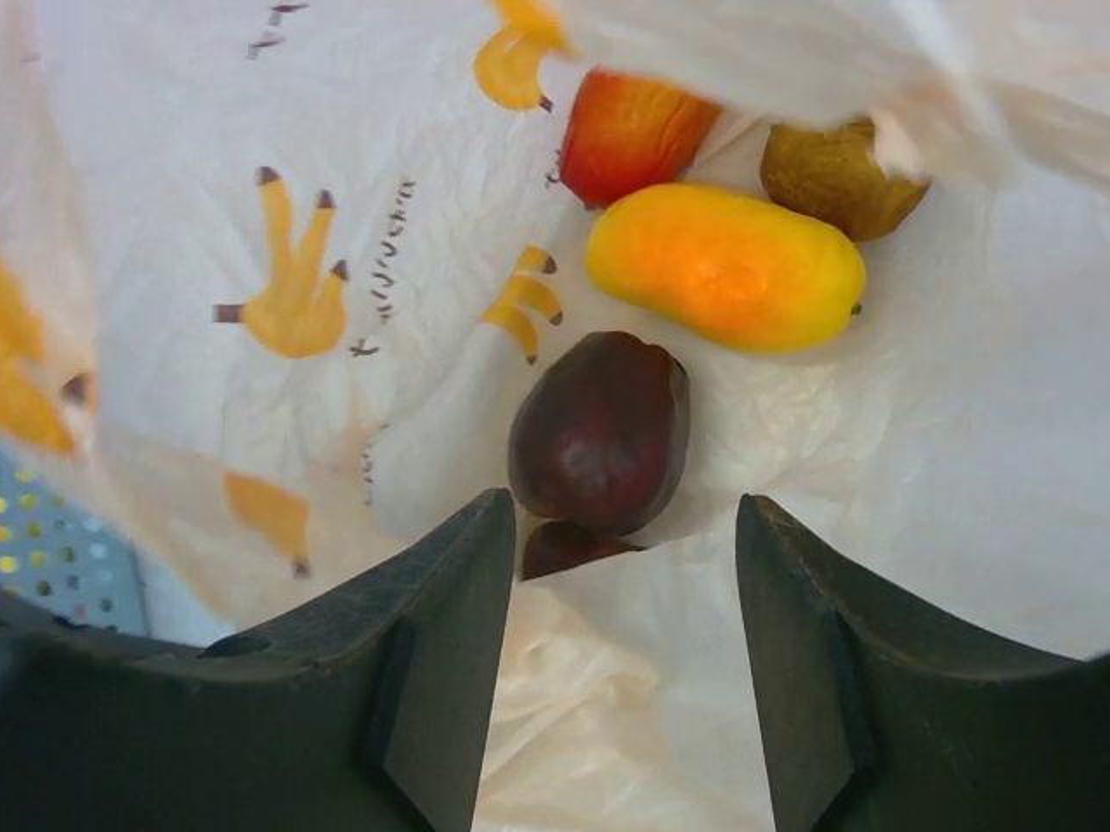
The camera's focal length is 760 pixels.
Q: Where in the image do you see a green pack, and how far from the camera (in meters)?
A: no green pack visible
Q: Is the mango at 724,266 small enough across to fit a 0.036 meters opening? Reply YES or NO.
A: NO
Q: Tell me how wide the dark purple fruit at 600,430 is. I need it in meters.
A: approx. 0.070 meters
